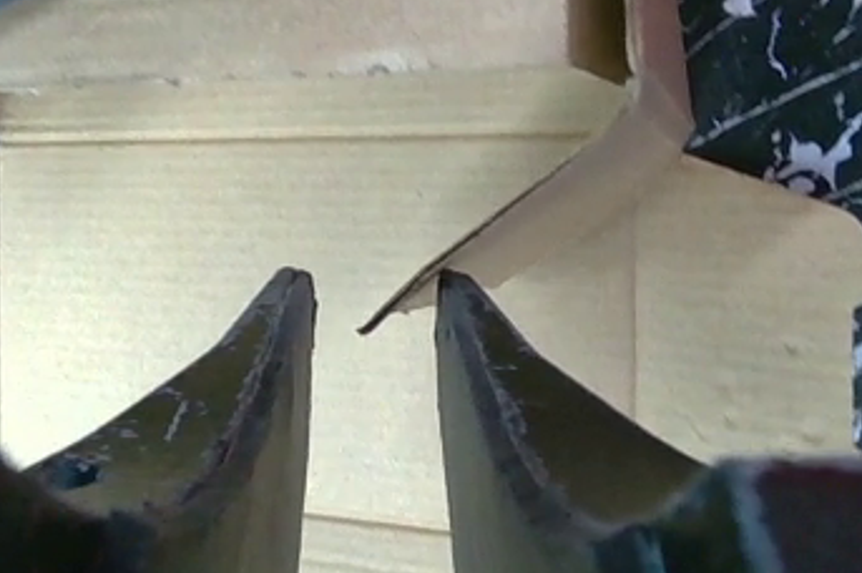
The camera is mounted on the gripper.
Depth to the cardboard at pixel x=438, y=49, please. In millimeters, please.
Answer: 131 millimetres
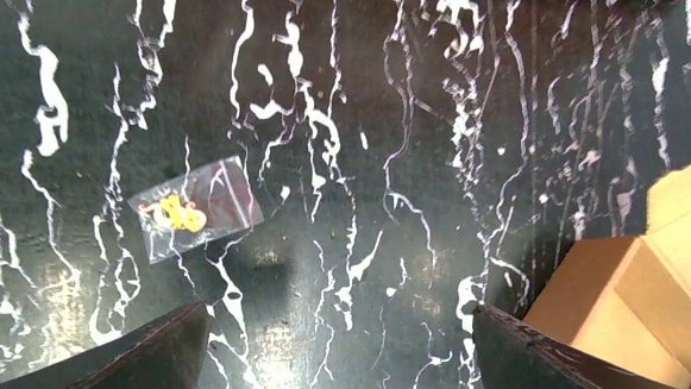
Depth to the cardboard at pixel x=635, y=301, please. In millimeters, please.
Answer: 353 millimetres
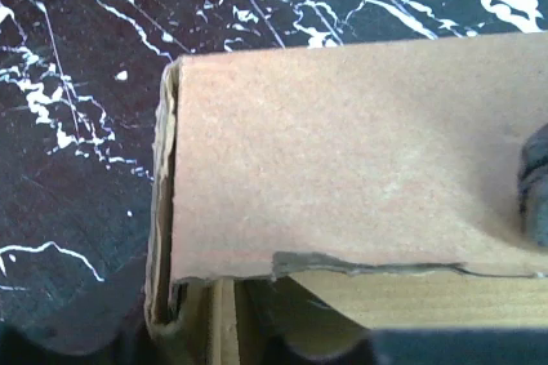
Depth to the cardboard at pixel x=350, y=170, please. In millimeters, please.
Answer: 78 millimetres
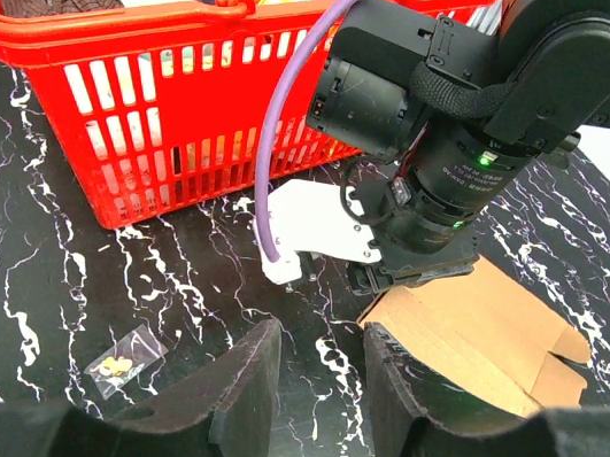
Depth to the red basket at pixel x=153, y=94, please. In millimeters, please.
Answer: 330 millimetres
